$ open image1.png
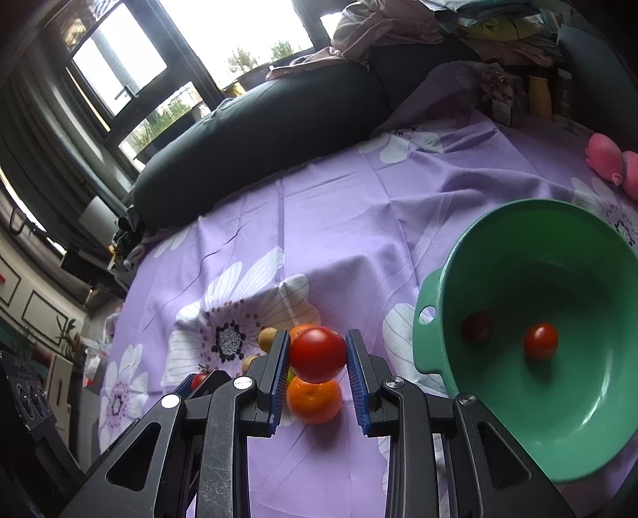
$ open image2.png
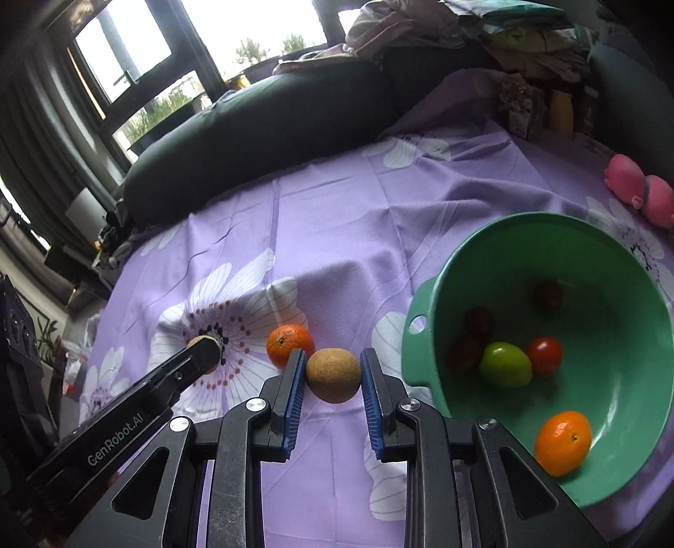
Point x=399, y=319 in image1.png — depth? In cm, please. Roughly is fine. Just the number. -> 19
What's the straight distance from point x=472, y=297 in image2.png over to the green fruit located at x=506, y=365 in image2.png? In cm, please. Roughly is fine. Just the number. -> 6
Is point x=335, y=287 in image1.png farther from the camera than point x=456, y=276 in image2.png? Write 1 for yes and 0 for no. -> 1
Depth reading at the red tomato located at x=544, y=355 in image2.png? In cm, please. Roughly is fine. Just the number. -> 14
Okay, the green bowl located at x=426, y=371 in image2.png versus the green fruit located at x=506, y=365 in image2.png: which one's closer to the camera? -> green bowl
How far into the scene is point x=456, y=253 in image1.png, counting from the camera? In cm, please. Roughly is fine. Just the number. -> 15
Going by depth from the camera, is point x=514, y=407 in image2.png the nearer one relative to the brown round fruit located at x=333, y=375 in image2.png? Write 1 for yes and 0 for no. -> 0
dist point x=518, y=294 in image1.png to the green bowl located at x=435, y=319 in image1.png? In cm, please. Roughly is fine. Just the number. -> 13
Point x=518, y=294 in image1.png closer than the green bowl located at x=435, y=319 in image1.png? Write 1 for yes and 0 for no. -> 0
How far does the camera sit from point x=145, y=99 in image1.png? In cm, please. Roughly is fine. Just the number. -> 77
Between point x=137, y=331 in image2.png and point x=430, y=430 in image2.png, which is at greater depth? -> point x=137, y=331 in image2.png
